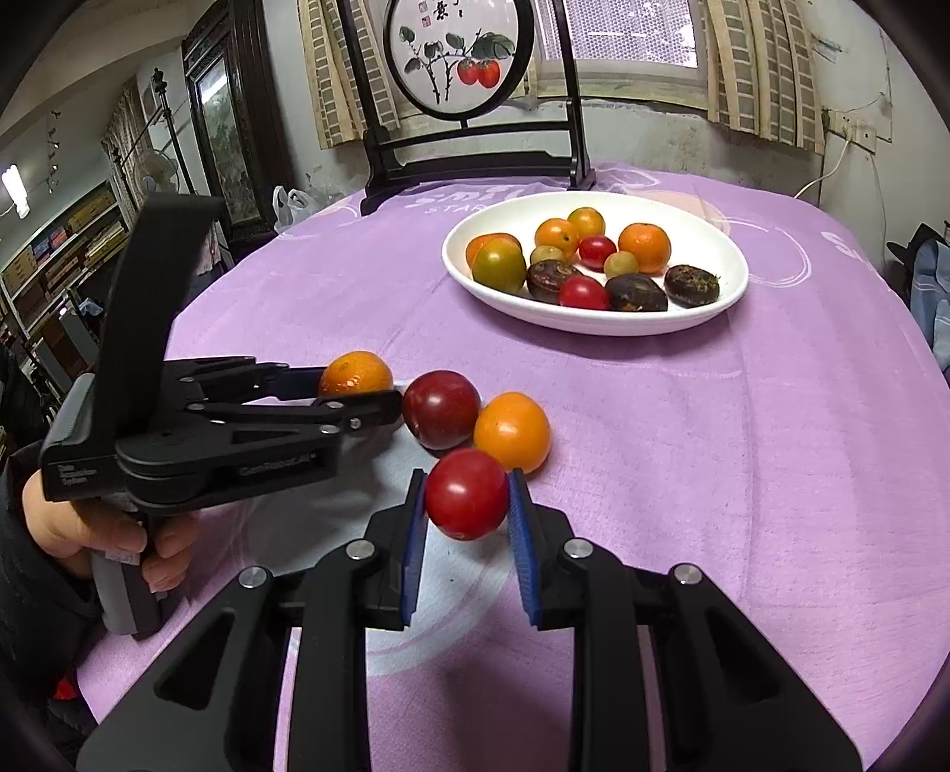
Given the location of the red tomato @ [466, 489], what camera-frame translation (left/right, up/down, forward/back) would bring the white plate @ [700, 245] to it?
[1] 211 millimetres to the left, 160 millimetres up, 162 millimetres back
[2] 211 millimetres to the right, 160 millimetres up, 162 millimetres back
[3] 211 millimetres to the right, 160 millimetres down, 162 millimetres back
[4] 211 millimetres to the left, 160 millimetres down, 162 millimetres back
4
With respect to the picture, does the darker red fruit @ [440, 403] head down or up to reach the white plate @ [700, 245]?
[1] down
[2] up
2
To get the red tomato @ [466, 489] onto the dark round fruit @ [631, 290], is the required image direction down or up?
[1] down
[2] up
2
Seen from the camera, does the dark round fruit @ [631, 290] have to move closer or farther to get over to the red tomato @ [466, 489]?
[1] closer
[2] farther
1
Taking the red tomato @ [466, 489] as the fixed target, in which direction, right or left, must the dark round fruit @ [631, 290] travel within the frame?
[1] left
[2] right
1
